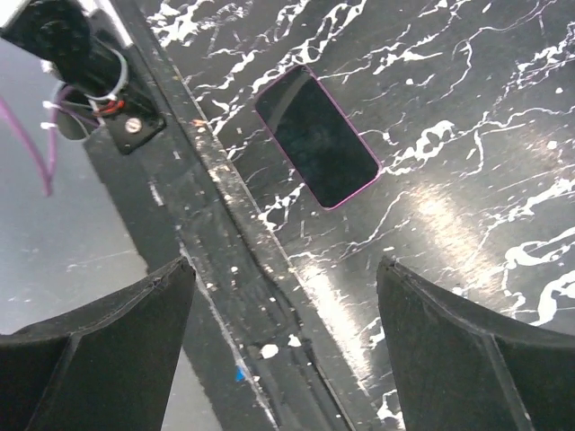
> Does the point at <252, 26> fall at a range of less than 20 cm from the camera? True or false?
False
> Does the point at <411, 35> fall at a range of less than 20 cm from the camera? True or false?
False
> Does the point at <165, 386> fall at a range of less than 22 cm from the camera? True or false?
True
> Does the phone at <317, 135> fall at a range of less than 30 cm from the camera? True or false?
False
